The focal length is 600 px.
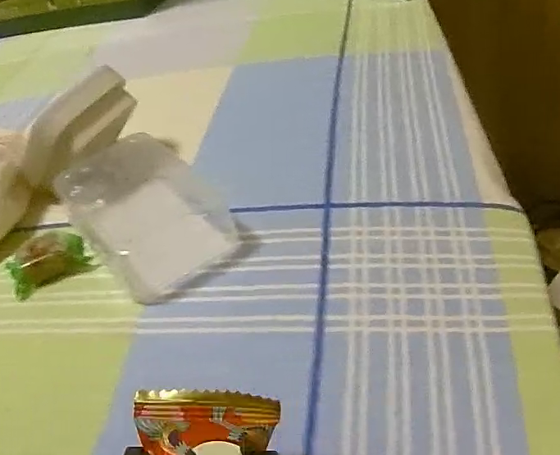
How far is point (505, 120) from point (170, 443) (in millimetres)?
706

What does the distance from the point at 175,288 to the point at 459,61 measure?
1.808ft

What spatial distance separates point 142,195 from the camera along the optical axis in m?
0.316

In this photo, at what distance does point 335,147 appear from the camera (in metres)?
0.331

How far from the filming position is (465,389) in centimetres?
20.1

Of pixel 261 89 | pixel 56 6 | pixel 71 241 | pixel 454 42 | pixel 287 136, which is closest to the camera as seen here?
pixel 71 241

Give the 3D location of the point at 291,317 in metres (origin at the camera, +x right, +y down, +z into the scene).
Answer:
(0.005, 0.035, 0.239)

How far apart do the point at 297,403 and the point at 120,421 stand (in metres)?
0.064

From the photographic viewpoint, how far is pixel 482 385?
201 millimetres

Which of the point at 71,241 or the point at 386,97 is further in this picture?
the point at 386,97

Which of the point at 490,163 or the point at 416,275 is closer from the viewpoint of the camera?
the point at 416,275

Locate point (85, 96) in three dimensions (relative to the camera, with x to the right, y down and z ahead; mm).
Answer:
(-98, -70, 303)

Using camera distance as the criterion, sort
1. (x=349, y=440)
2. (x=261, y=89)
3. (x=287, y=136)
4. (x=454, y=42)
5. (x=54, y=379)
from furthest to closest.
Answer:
(x=454, y=42) → (x=261, y=89) → (x=287, y=136) → (x=54, y=379) → (x=349, y=440)

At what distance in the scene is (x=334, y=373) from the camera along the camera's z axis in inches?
8.44

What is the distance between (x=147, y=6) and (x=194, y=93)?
0.214 metres

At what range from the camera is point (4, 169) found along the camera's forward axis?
302 mm

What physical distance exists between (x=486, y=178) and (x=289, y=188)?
0.322 feet

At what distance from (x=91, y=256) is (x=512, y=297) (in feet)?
0.631

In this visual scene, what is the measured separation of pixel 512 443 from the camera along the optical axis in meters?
0.181

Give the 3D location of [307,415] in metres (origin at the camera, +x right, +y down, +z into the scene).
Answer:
(0.010, 0.063, 0.202)

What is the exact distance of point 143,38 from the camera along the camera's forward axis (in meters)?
0.517

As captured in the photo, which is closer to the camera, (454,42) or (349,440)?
(349,440)

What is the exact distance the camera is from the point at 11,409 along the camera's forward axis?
0.218 meters
